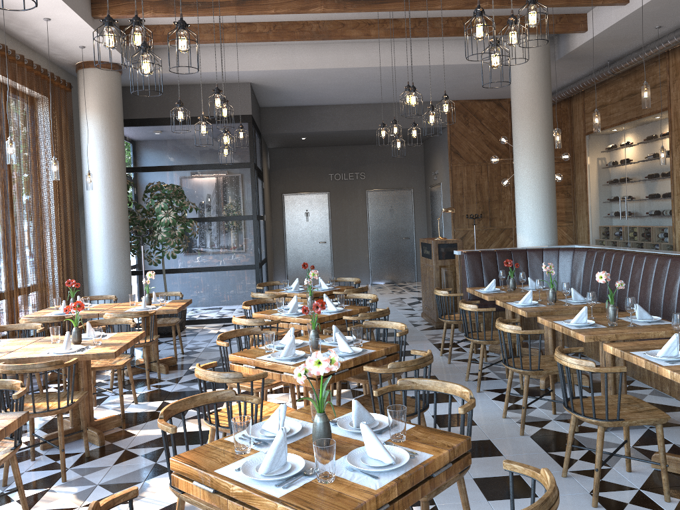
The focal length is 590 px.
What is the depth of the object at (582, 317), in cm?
458.6
